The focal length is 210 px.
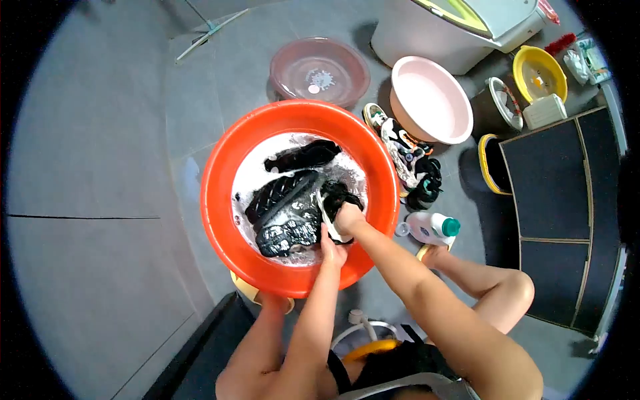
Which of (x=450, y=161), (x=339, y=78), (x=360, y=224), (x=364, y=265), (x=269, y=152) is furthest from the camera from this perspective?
(x=450, y=161)

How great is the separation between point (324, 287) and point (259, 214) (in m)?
0.285

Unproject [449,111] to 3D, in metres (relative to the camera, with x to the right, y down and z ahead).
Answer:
(0.580, -0.403, 0.723)

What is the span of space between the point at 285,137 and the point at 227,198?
0.851 ft

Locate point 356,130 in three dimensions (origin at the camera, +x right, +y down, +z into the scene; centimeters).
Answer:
(10.0, -19.8, 53.9)

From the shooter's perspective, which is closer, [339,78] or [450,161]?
[339,78]

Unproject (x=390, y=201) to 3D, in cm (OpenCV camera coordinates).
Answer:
(19.1, -0.1, 53.5)

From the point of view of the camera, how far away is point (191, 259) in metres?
0.521

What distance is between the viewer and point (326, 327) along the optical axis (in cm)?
36.6

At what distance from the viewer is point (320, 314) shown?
1.242ft

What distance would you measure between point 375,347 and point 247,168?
2.224 ft

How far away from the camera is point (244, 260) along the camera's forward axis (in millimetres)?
540

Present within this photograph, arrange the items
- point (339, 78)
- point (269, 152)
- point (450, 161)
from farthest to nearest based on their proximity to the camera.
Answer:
point (450, 161) > point (339, 78) > point (269, 152)

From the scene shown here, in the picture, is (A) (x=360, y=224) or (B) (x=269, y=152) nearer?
(A) (x=360, y=224)

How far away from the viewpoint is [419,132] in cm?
75.3

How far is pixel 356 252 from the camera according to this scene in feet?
1.803

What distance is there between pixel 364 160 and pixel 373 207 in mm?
140

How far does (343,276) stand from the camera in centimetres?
49.6

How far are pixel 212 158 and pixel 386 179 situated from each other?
0.475 m

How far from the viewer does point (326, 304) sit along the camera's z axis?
1.331ft

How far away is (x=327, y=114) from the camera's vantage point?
53.4 cm

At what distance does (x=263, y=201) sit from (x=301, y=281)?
255mm
